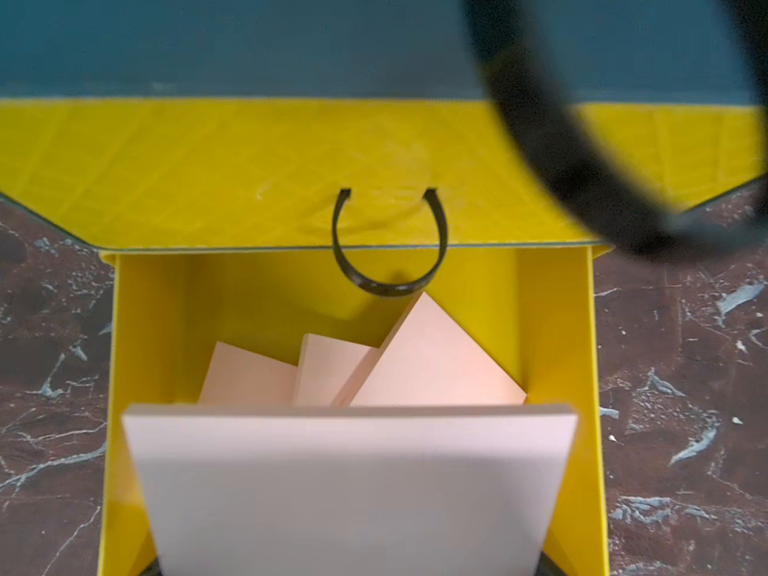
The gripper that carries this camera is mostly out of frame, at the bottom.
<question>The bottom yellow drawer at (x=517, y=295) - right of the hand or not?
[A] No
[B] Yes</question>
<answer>B</answer>
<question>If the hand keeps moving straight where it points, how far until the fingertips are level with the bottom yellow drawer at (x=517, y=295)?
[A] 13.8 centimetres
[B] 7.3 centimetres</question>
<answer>A</answer>
